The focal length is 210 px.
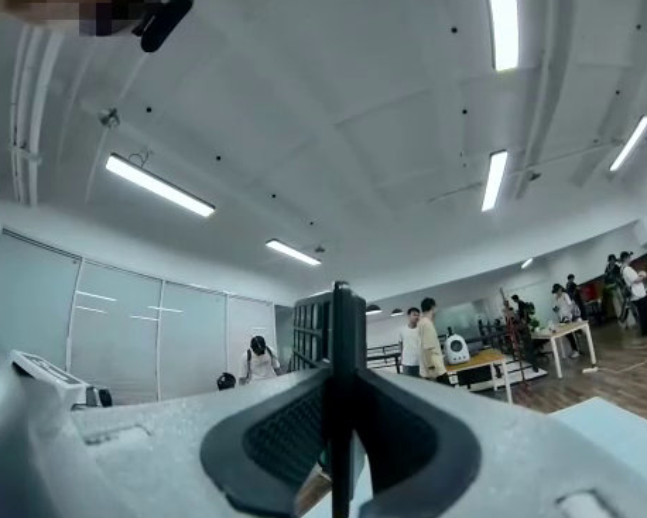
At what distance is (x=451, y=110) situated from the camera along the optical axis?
195.2 cm

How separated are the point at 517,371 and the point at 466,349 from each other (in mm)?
1709

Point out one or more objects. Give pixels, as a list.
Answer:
- calculator (342, 364)

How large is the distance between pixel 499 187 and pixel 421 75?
1569 mm

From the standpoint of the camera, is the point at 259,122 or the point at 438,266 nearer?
the point at 259,122

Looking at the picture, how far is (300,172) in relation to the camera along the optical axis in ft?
9.43

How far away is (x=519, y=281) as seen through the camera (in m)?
4.81

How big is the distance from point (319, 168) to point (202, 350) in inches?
118.19

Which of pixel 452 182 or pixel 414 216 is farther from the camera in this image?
pixel 414 216

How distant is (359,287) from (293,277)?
1.51 meters

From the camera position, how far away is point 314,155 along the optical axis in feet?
8.61

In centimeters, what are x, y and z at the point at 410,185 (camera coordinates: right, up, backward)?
(139.5, 120.9, -319.0)

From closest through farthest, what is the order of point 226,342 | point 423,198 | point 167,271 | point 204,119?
point 204,119 → point 167,271 → point 226,342 → point 423,198

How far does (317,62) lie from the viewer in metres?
1.59

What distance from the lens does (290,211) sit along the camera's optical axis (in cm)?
362.5

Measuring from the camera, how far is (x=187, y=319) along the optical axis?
8.741 feet

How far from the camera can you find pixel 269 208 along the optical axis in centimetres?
347.2

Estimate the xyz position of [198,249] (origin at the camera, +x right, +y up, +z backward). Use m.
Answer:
(-1.941, 0.153, -3.122)
